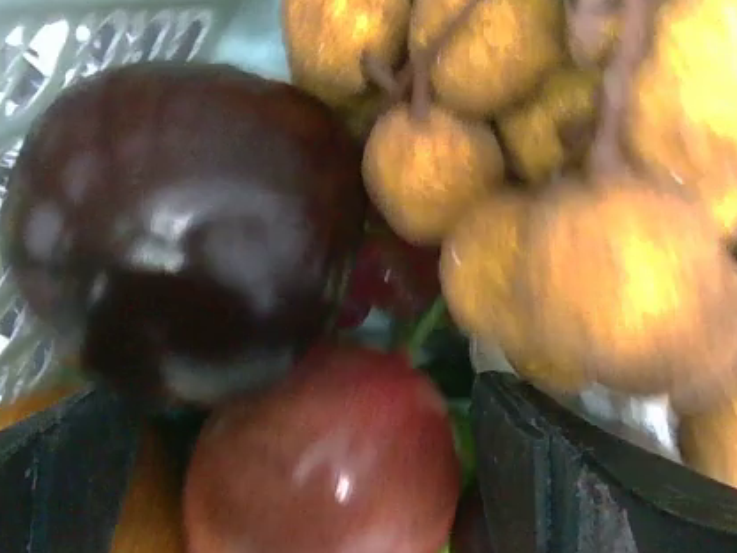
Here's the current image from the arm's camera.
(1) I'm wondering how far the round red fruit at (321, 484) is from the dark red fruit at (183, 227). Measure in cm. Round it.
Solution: About 5 cm, straight-line.
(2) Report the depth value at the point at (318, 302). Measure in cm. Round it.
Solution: Approximately 12 cm.
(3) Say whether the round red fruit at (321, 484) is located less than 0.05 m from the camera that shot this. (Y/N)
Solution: N
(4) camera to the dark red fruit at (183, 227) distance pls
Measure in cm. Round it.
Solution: 10 cm or so.
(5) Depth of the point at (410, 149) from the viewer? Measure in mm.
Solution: Roughly 109 mm from the viewpoint.
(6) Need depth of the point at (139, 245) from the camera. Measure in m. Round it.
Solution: Roughly 0.10 m from the viewpoint.
